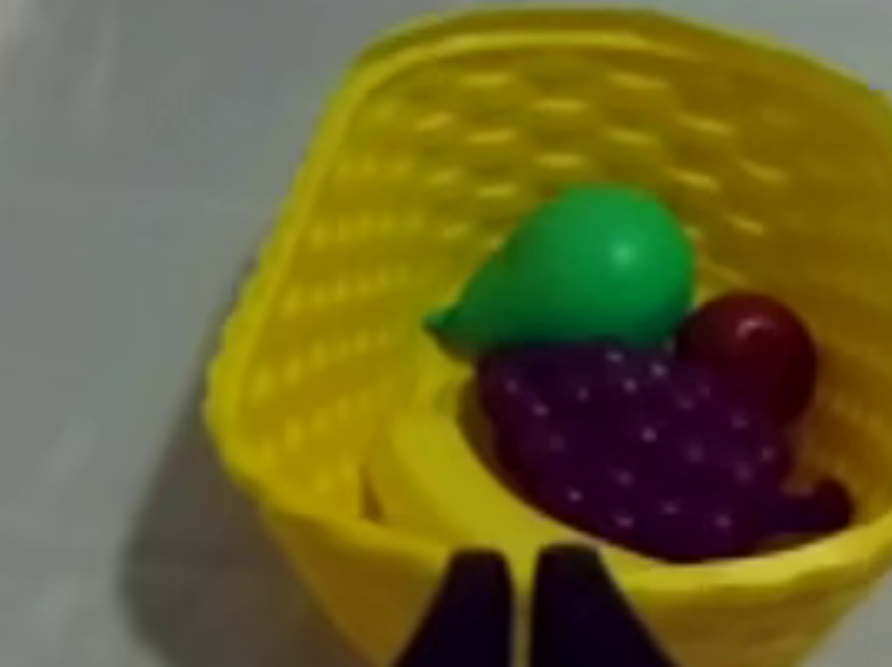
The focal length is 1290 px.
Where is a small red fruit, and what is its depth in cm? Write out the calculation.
Pixel: (741, 340)
Endpoints: (696, 309), (810, 383)
Apparent size = sqrt((810 - 696)^2 + (383 - 309)^2) = 136 px
Real size ≈ 4.4 cm
Depth = focal length * real size / apparent size = 1290 * 4.4 / 136 = 41.7 cm
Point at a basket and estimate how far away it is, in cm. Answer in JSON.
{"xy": [502, 104], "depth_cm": 43.9}
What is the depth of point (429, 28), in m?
0.422
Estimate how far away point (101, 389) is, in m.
0.451
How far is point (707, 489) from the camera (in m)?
0.353
